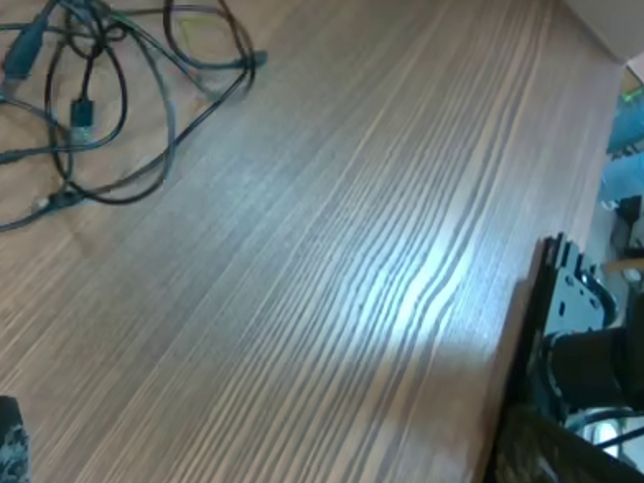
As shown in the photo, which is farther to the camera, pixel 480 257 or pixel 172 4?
pixel 480 257

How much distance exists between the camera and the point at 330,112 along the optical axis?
0.468 m

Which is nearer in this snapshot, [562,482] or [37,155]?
[562,482]

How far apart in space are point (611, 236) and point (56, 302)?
2.499 metres

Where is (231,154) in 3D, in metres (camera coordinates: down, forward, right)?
(-0.066, 0.401, -0.069)

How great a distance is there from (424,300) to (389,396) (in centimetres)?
9.0

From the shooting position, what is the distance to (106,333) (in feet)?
1.025

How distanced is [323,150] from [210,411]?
23.0cm

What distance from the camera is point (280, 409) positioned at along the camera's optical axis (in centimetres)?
36.0

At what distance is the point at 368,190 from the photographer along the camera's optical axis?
0.465 metres

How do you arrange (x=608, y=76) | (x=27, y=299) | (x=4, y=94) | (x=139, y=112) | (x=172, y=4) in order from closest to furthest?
(x=27, y=299)
(x=4, y=94)
(x=139, y=112)
(x=172, y=4)
(x=608, y=76)

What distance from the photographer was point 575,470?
0.254ft

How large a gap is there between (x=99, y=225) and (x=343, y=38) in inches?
11.89

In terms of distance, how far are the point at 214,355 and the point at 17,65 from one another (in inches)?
9.07

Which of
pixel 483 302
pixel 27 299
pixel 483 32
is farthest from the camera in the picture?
pixel 483 32

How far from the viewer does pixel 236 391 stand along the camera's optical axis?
1.136 ft

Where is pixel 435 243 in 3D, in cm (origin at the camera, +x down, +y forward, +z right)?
(0.1, 49.0, 10.0)

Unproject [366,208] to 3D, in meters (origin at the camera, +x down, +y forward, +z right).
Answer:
(-0.028, 0.457, 0.036)

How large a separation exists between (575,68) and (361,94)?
39.2cm

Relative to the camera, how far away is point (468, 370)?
46.4cm

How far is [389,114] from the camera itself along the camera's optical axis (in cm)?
51.0

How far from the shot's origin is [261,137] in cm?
42.0
